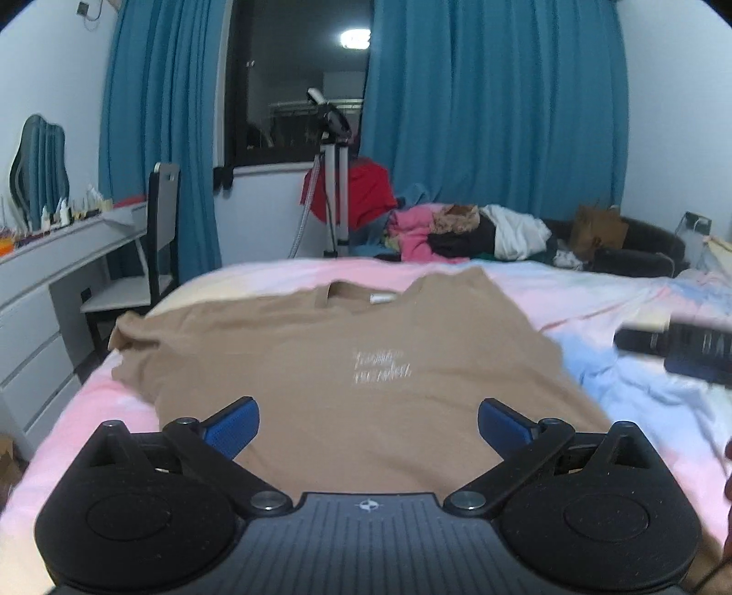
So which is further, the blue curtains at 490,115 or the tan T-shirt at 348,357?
blue curtains
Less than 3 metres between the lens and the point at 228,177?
Yes
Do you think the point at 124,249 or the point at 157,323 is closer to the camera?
point at 157,323
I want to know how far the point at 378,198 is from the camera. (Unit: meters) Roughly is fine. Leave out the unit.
1.3
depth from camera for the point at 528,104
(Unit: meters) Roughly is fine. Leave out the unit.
1.4
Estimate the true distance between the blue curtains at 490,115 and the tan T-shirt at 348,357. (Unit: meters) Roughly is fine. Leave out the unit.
1.7
